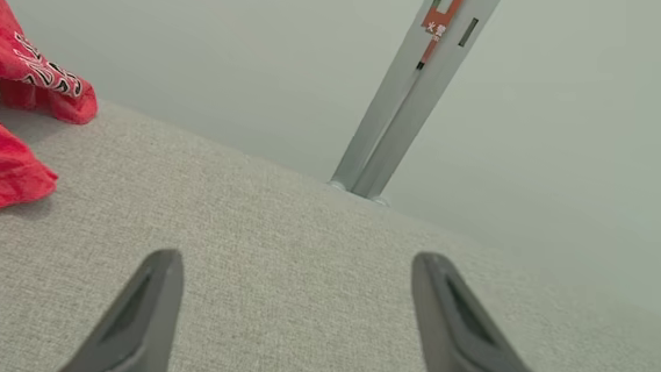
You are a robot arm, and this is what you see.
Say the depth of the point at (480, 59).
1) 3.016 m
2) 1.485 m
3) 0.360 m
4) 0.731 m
4
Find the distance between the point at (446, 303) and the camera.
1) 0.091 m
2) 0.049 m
1
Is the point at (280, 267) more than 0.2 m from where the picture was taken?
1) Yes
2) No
1
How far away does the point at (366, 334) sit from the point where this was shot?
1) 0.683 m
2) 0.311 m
2
